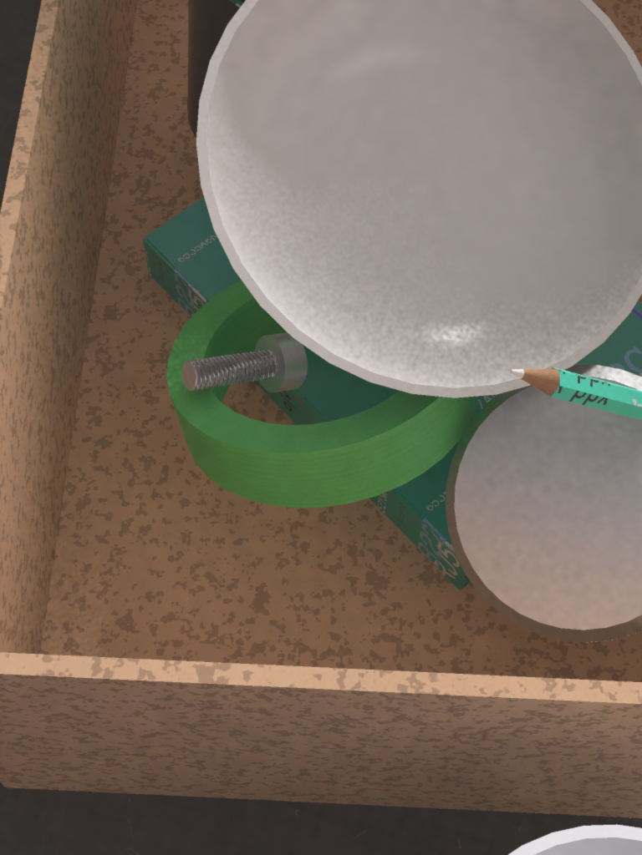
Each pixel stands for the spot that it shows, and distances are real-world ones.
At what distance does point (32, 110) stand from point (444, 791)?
0.25 m

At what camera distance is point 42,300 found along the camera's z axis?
446 millimetres

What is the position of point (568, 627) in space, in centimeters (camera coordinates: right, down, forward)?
(7.5, 6.1, 41.6)

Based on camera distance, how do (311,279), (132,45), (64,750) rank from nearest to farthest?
(64,750)
(311,279)
(132,45)

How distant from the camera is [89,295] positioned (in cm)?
52.8

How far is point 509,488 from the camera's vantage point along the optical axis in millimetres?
425

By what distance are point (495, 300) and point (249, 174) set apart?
0.09m

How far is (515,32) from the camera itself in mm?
452

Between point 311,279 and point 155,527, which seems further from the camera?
point 155,527

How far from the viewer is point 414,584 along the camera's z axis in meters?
0.48

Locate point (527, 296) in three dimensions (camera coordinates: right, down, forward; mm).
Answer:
(66, -42, 444)

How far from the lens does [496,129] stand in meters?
0.46

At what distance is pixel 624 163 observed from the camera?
1.463 feet

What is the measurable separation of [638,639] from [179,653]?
157 mm

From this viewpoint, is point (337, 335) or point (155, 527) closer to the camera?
point (337, 335)

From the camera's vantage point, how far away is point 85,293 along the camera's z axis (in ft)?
1.70

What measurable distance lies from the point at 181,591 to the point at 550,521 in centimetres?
13.4

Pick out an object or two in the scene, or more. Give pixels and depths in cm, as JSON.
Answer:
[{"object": "bolt", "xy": [263, 365], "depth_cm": 44.8}]
